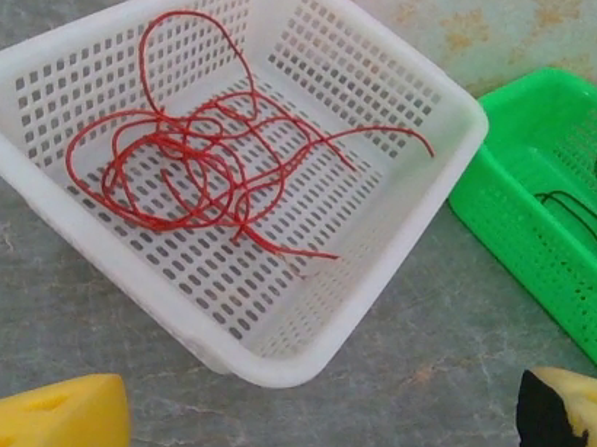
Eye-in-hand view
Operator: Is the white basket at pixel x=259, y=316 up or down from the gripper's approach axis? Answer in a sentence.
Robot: To aim directly at the white basket at pixel x=259, y=316, the end effector must shift, in its own frame, down.
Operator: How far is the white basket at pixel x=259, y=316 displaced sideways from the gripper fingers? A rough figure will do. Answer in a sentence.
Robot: The TCP must translate sideways to align with the white basket, by 4 cm to the left.
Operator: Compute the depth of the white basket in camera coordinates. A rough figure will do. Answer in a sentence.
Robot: The range from the camera to the white basket is 42 cm.
